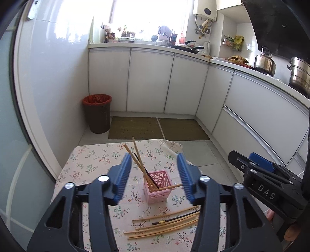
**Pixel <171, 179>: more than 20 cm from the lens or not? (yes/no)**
yes

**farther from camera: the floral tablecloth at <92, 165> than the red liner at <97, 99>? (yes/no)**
no

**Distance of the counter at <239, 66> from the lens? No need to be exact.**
65 cm

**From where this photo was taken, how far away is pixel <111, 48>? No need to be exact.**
85 cm

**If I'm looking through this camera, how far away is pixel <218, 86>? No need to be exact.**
97 cm

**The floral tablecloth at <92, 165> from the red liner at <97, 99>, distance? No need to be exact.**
77 cm

